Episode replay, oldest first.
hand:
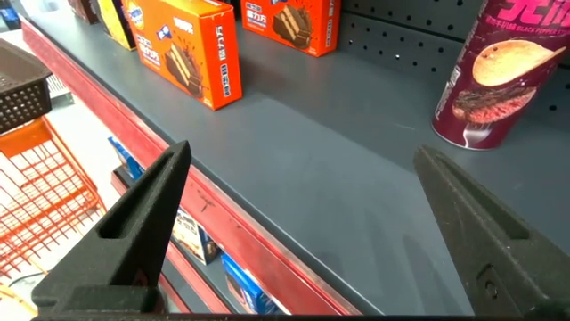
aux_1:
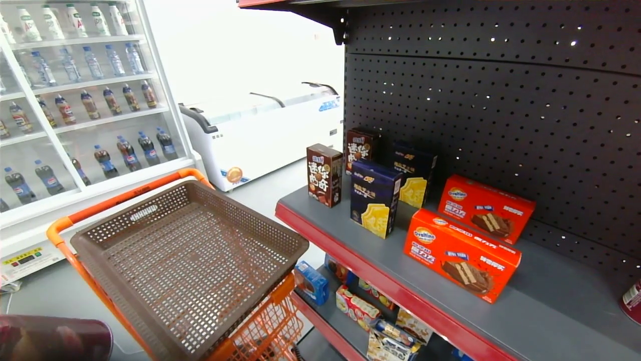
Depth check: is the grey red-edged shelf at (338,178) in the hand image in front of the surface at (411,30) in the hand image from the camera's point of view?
yes
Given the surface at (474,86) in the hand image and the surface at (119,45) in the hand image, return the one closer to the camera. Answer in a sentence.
The surface at (474,86) in the hand image is the nearer one.
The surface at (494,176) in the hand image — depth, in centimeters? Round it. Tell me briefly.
About 25 centimetres.
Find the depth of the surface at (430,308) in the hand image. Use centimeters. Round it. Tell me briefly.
Approximately 18 centimetres.
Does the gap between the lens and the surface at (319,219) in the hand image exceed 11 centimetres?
yes
